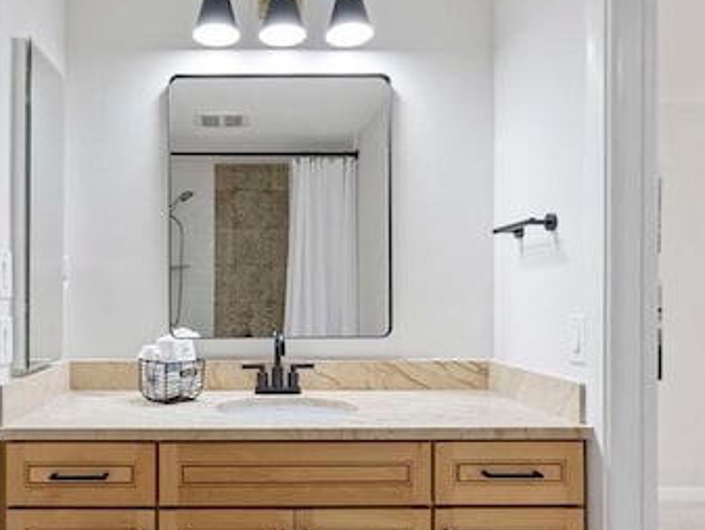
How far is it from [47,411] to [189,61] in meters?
1.25

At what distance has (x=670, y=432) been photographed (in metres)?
4.43

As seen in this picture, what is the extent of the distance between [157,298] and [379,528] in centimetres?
113

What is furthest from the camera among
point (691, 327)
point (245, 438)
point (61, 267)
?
point (691, 327)

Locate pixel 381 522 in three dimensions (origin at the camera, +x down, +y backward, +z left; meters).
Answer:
(0.63, -1.81, -0.07)

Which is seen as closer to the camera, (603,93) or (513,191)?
(603,93)

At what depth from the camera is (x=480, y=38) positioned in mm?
2645

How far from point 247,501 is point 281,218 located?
1.06 m

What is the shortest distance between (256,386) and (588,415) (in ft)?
3.42

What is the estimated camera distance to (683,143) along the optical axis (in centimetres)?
454

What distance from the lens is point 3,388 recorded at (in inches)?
69.5

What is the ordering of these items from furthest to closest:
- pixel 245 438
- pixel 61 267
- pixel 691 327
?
pixel 691 327
pixel 61 267
pixel 245 438

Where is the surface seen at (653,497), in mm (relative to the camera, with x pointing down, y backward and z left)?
(546, -1794, -702)

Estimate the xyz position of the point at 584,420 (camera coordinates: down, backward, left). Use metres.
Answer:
(0.39, -1.89, -0.57)

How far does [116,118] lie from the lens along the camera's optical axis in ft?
8.22

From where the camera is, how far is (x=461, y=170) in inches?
104

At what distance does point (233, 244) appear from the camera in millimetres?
2539

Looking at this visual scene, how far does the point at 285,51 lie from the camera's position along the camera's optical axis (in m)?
2.59

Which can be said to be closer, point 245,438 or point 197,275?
point 245,438

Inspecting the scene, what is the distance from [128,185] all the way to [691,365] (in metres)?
3.43

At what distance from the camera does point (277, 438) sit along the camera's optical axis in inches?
70.7

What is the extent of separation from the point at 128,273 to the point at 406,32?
124cm

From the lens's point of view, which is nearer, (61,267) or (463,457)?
(463,457)
